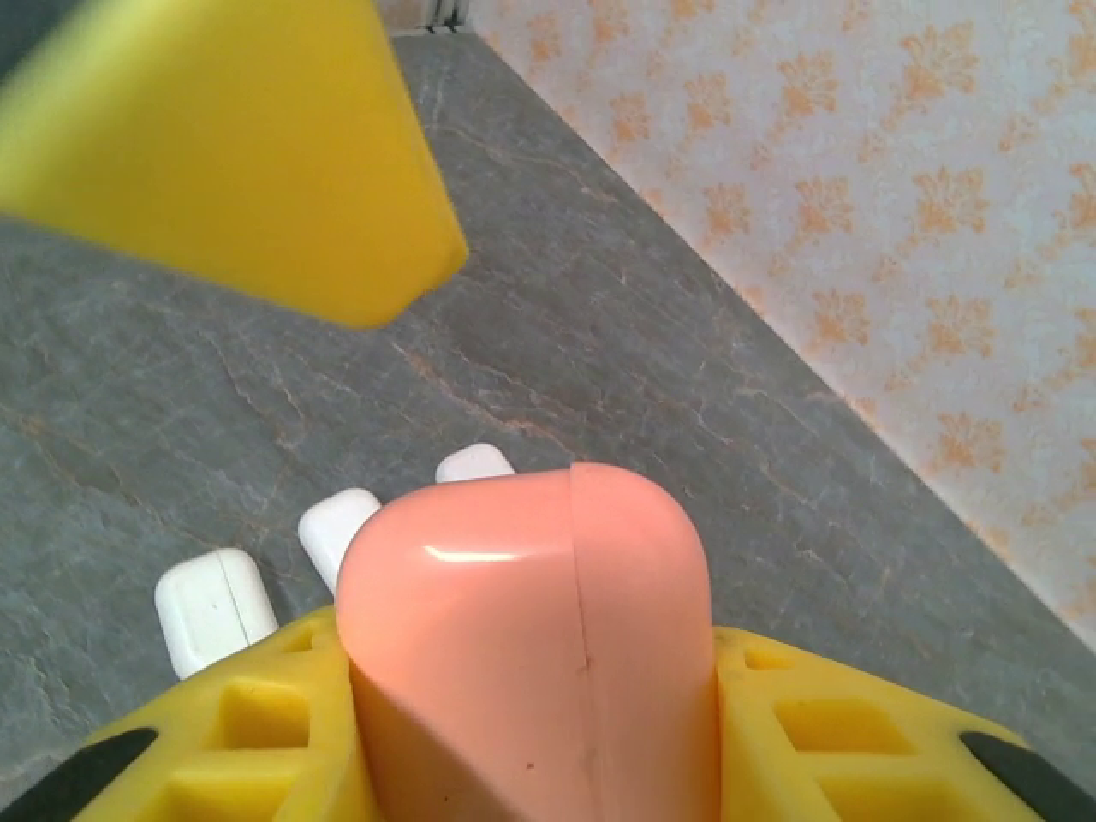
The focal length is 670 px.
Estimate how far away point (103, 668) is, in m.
0.29
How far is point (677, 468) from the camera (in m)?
0.46
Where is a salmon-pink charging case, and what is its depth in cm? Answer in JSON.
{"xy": [526, 612], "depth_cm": 7.0}
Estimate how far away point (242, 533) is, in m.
0.34
